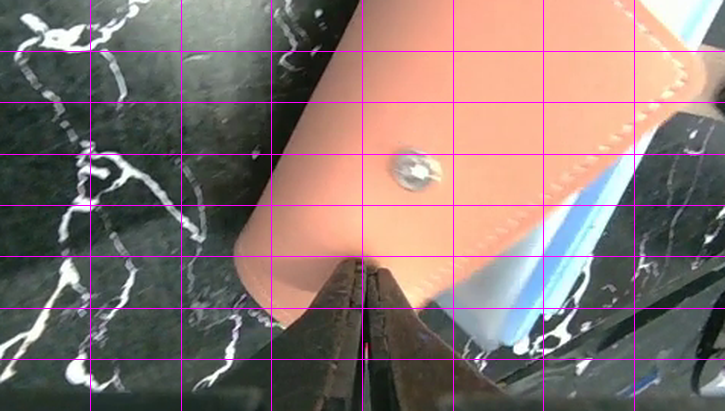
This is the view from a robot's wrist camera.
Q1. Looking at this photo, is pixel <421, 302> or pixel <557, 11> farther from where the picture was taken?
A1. Pixel <421, 302>

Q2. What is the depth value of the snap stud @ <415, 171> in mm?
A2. 136 millimetres

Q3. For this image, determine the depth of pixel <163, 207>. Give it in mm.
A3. 159 millimetres

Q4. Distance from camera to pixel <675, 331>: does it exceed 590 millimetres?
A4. No

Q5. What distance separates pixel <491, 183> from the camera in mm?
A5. 130 millimetres

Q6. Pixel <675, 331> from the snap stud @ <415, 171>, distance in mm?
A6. 335 millimetres

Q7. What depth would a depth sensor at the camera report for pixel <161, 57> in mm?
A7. 138 millimetres

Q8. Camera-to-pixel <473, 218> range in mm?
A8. 134 millimetres

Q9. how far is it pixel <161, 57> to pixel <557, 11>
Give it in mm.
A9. 80 millimetres

